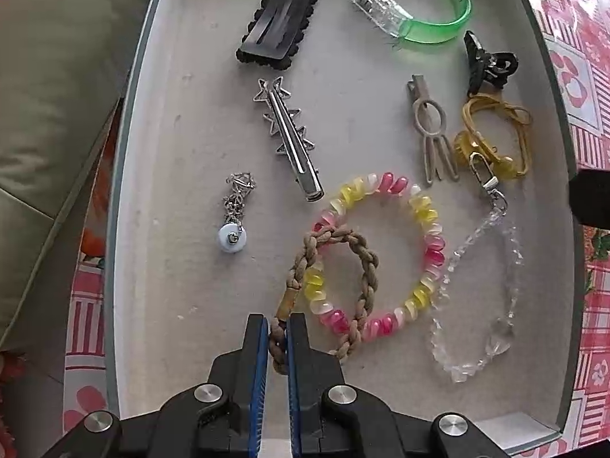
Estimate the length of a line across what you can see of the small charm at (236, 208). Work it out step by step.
Real span ~ 3.6 cm
Opposite edges: (229, 252), (242, 173)
Span in the image = sqrt((242 - 229)**2 + (252 - 173)**2) = 80 px
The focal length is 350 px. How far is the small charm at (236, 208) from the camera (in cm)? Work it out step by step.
Depth = focal length * real span / span in the image = 350 * 3.6 / 80 = 15.8 cm
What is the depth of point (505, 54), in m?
0.147
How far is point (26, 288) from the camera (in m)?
0.308
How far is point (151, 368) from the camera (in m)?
0.150
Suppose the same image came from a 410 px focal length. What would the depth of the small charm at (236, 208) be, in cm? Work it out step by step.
Depth = focal length * real span / span in the image = 410 * 3.6 / 80 = 18.4 cm
